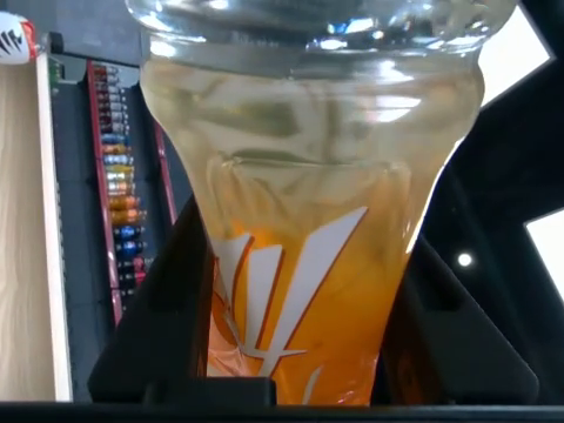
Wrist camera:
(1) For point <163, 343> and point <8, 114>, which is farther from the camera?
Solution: point <8, 114>
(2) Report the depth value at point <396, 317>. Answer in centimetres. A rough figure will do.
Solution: 9
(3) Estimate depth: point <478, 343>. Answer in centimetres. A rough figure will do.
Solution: 7
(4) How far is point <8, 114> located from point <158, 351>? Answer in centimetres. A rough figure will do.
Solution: 90
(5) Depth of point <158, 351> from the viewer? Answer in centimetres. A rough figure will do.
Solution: 7
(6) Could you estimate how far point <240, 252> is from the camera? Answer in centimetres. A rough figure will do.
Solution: 8
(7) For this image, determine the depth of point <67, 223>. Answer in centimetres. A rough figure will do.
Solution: 207
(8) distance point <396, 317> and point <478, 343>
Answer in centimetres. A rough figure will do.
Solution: 2
